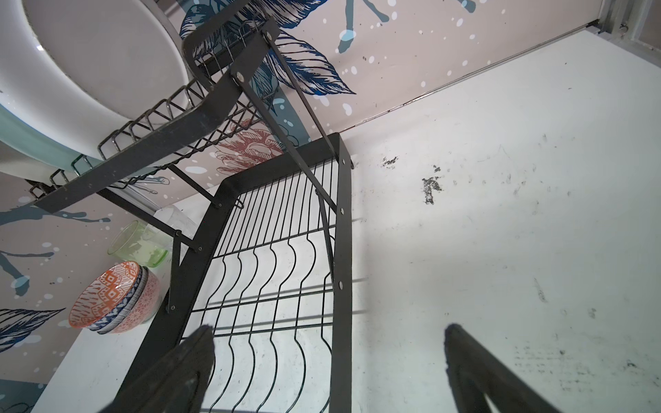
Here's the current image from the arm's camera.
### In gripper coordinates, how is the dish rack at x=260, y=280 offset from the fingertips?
left: 10.4 centimeters, down: 17.4 centimeters and forward: 21.0 centimeters

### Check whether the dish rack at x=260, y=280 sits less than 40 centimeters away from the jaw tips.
yes

